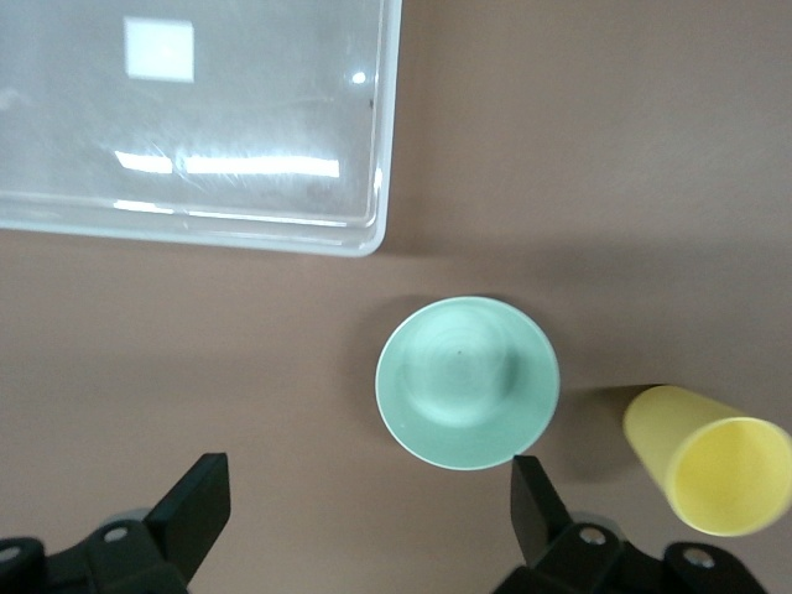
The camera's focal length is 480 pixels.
The forward distance from the fingertips along the approach axis to the cup at (719, 463) is 15.8 cm.
Laterally, the cup at (719, 463) lies away from the gripper tips by 23.0 cm right.
